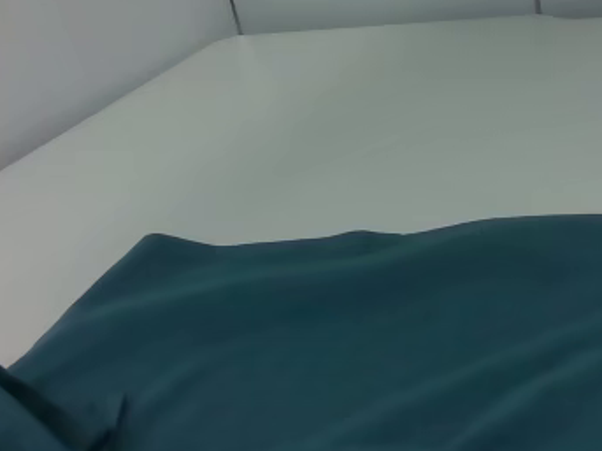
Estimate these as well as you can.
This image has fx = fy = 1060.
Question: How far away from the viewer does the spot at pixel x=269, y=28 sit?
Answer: 122.9 cm from the camera.

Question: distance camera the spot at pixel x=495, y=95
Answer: Depth: 84.4 cm.

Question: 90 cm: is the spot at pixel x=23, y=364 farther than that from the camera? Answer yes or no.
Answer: No.

